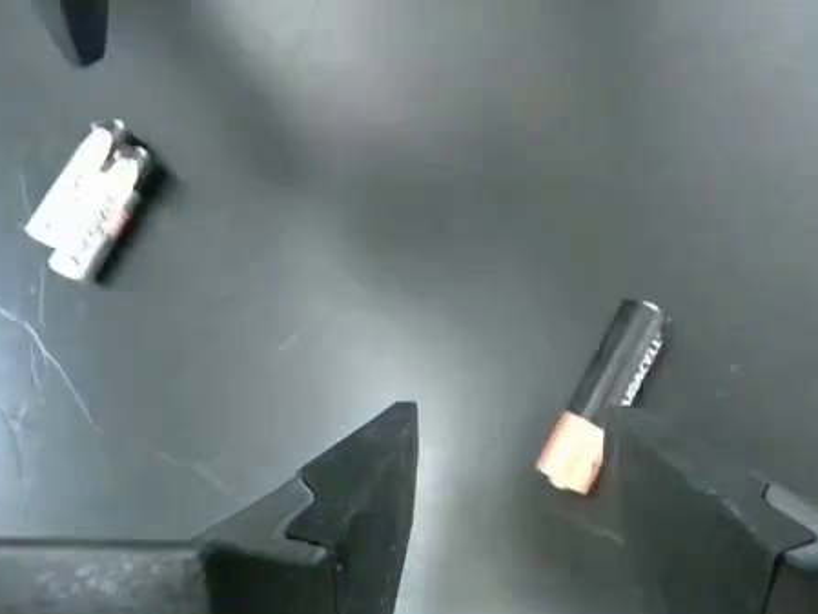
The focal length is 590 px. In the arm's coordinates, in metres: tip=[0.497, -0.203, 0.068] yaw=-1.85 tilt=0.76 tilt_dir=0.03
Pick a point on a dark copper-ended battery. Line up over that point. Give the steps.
Dark copper-ended battery: pixel (569, 465)
Going straight down, the gripper lands at: (546, 466)
Offset right in the image ≈ 0.006 m
Offset up in the image ≈ 0.000 m
Image right, in the arm's axes = (cos(yaw), sin(yaw)) = (cos(-1.85), sin(-1.85)) = (-0.276, -0.961)
Image up, in the arm's axes = (-sin(yaw), cos(yaw)) = (0.961, -0.276)
Move = offset right × image right + offset up × image up = 0.006 × (-0.276, -0.961) + 0.000 × (0.961, -0.276) = (-0.002, -0.006) m
Goal = tip + move = (0.497, -0.203) + (-0.002, -0.006) = (0.495, -0.209) m
Length of the move = √((-0.002)² + (-0.006)²) = 0.006 m
Lined up already (within 0.02 m)? 0.006 < 0.02, so yes
